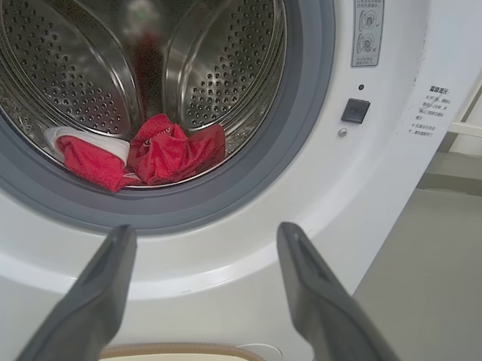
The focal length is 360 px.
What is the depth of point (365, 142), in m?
0.35
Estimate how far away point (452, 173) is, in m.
1.29
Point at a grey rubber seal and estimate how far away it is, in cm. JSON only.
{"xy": [180, 207], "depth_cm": 37.2}
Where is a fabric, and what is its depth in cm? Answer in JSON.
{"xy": [171, 156], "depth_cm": 40.9}
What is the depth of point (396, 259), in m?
0.90
